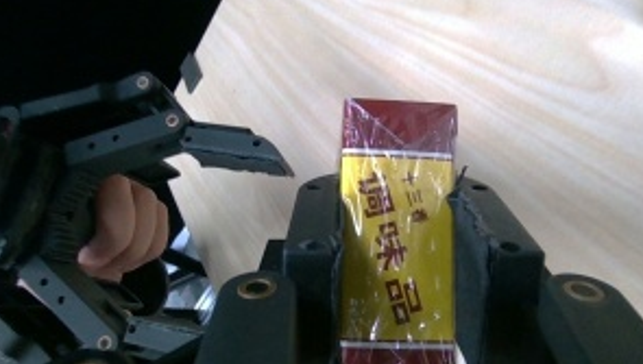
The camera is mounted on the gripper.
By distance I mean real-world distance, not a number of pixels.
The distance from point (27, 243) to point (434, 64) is 19 cm.
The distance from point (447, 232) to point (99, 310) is 14 cm.
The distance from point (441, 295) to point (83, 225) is 16 cm.
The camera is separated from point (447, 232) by 9 cm.
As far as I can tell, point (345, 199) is 10 cm from the camera.
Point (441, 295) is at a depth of 9 cm.
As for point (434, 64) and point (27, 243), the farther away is point (434, 64).
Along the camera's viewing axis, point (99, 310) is 18 cm out.
